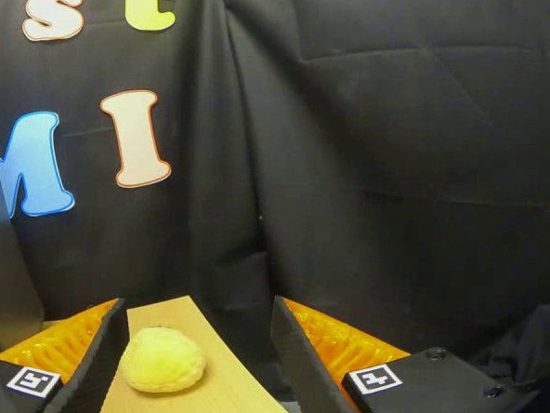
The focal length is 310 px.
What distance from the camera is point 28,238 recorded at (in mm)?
550

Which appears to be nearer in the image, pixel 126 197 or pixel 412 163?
pixel 412 163

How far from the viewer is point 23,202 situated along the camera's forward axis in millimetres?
527

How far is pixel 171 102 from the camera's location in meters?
0.766

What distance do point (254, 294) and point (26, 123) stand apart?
85.0 cm

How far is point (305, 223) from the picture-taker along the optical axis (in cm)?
75.0

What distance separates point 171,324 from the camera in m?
0.669

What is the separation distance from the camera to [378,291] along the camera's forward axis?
67.9 cm

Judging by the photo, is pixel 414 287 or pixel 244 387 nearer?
pixel 244 387

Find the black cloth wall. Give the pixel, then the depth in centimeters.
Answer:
[419, 146], 57.3 centimeters

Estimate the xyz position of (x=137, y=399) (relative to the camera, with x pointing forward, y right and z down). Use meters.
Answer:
(0.421, -0.229, 0.441)

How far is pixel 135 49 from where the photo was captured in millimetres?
673

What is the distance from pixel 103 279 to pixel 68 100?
1.850 feet

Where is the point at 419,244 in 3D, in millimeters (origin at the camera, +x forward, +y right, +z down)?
(612, 331, 99)

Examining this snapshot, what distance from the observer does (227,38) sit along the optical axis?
0.783 metres

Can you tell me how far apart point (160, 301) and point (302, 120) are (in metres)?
0.715

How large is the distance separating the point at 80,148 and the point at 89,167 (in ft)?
0.208
